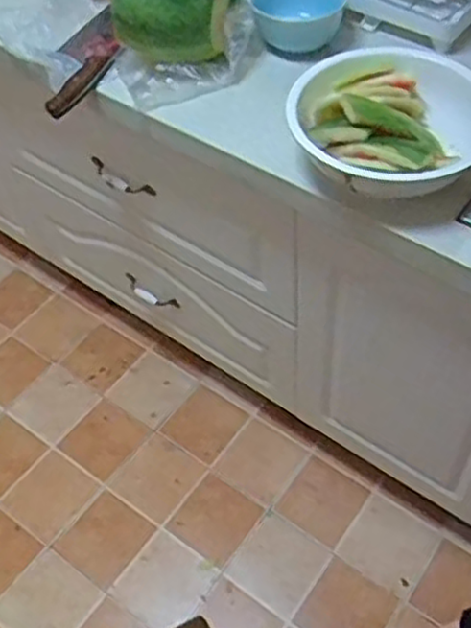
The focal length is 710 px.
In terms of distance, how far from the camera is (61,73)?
3.254 ft

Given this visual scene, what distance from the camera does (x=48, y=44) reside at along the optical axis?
1.022 m

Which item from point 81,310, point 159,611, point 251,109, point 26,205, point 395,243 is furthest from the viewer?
point 81,310

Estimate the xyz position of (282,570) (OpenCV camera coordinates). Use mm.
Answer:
(86, 468, 1308)

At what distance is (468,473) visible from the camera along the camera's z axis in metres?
1.126

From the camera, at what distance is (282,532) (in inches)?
52.94

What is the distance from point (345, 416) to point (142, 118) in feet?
1.993

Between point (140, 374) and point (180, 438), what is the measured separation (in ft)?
0.606

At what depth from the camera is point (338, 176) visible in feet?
2.578

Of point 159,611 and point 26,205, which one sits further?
point 26,205

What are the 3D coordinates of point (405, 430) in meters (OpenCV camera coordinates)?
(0.278, 0.191, 1.157)

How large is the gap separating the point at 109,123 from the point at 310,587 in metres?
0.866

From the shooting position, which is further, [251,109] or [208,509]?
[208,509]

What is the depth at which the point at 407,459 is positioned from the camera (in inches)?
47.80

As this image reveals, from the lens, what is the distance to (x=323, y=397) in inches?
48.62

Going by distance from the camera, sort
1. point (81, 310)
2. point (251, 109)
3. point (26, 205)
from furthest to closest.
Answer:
point (81, 310) → point (26, 205) → point (251, 109)

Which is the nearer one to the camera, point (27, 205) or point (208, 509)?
point (208, 509)

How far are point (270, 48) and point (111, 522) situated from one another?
90.3 cm

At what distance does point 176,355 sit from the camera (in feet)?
5.222

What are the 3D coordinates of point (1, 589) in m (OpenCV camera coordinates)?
(-0.416, 0.490, 1.313)

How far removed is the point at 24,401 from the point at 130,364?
23.2 centimetres

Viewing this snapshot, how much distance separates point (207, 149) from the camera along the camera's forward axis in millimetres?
924

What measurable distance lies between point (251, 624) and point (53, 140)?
89.8 cm
